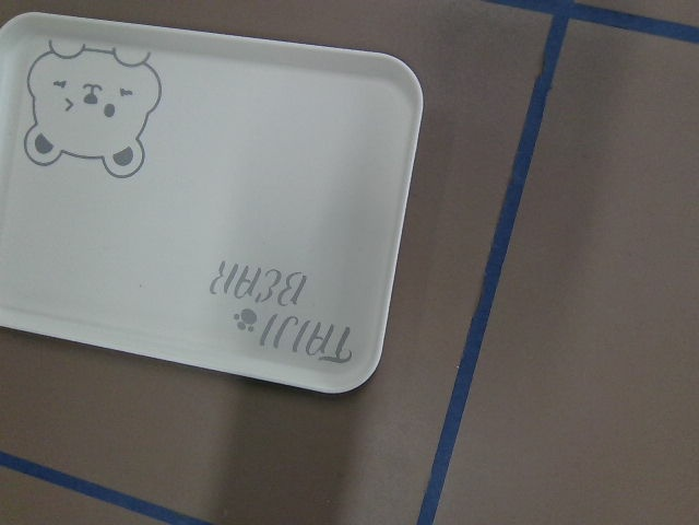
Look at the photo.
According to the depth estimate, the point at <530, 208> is thirty-three centimetres from the camera.
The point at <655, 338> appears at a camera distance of thirty-two centimetres.
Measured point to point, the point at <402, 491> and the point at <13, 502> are twenty-eight centimetres apart.
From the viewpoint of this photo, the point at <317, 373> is thirty-four centimetres away.
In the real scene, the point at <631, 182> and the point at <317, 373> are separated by twenty-four centimetres, point to point.
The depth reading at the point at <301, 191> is thirty-four centimetres.
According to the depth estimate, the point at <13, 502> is thirty-seven centimetres from the camera.
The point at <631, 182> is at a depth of thirty-two centimetres.
